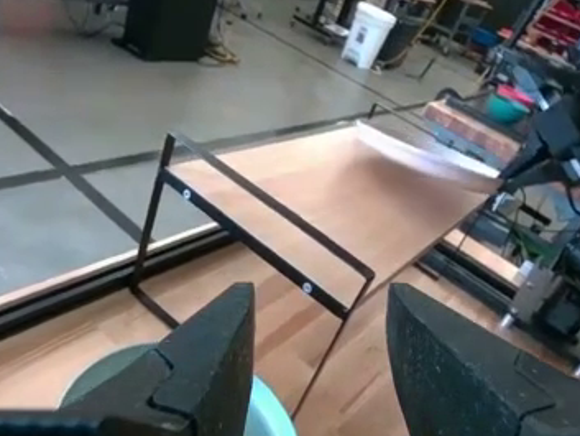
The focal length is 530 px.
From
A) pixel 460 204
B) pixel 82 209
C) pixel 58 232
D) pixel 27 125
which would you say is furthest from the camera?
pixel 27 125

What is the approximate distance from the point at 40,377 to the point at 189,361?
1.323 feet

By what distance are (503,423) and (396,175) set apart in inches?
23.12

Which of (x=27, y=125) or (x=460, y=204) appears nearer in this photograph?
(x=460, y=204)

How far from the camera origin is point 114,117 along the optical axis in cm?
286.8

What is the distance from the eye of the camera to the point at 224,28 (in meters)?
5.114

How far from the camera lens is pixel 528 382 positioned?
66 millimetres

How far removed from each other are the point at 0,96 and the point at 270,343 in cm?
264.1

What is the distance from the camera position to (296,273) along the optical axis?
39.9 centimetres

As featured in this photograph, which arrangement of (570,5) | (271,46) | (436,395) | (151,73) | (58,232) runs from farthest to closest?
(271,46) > (570,5) > (151,73) > (58,232) > (436,395)

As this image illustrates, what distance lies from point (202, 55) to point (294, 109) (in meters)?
0.867

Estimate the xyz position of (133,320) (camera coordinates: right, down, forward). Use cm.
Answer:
(-14.8, 9.6, 49.9)

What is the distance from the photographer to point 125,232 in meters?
2.063

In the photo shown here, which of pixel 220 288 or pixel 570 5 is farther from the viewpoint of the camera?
pixel 570 5

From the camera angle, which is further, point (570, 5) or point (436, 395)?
point (570, 5)

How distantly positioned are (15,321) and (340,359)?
1.028 ft

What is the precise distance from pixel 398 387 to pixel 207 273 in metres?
0.514

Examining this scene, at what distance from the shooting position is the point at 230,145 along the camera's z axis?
309.7 centimetres

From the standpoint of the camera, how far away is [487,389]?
0.067m

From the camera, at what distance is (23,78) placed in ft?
9.444

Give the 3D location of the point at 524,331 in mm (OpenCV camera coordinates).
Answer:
(319, 154, 728)

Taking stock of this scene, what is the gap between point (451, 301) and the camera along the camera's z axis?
0.739 metres

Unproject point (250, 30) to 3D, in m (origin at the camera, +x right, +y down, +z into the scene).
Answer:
(-0.400, -1.880, 5.315)
